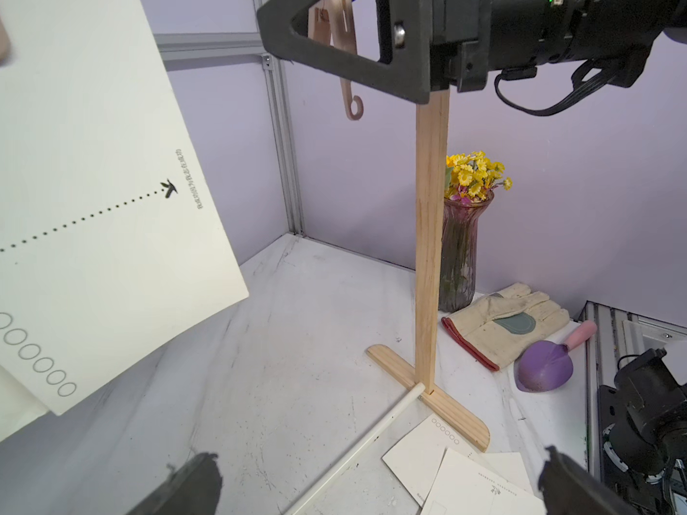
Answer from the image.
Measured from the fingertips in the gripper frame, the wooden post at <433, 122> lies 2 in right, 3 in up and 10 in forward.
